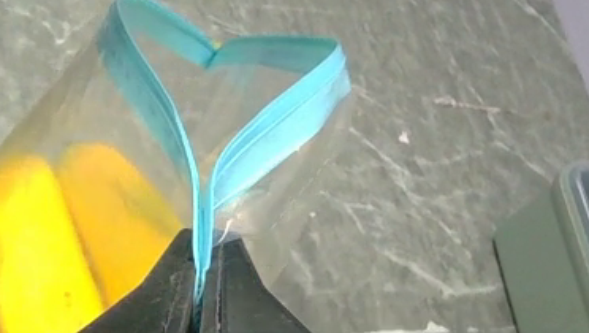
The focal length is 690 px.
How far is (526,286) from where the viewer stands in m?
0.596

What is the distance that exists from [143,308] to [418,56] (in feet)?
2.121

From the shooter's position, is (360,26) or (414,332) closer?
(414,332)

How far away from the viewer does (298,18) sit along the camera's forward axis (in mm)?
664

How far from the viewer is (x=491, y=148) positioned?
698mm

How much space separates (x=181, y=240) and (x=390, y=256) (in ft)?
1.537

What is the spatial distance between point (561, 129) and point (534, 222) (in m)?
0.209

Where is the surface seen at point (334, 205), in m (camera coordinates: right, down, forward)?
(0.032, 0.032, 0.585)

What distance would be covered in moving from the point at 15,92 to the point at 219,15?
203 millimetres

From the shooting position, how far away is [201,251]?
125 mm

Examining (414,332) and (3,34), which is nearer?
(3,34)

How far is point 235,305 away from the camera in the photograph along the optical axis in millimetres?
98

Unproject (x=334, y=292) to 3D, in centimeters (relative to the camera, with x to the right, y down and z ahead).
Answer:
(3.0, 9.9, 54.8)

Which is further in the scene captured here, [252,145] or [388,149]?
[388,149]

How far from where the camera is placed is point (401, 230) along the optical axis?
60.4cm

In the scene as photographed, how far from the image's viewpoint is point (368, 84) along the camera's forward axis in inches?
26.19

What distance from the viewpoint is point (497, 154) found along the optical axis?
0.698m
